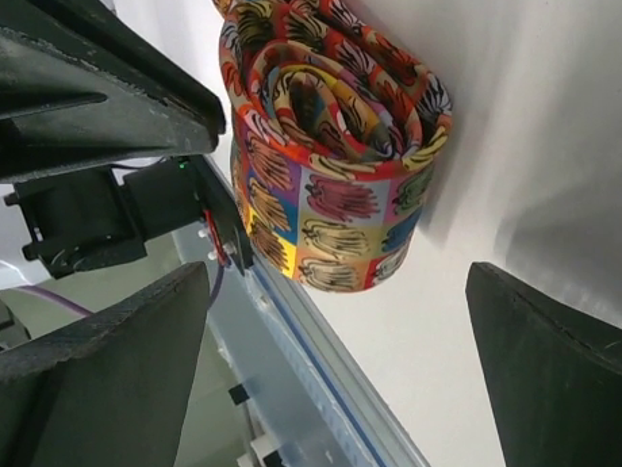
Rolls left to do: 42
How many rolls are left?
There are 42 rolls left to do.

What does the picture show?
A rolled-up piece of colourful patterned fabric stands on a white surface between dark gripper fingers, with another robot arm or device and a metal rail at the left.

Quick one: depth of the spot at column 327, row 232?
The camera is 152 mm from the spot at column 327, row 232.

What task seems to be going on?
Handling a rolled-up patterned cloth

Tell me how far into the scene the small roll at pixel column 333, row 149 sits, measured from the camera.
It's about 149 mm away.

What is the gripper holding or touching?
Nothing clearly; its fingers are open

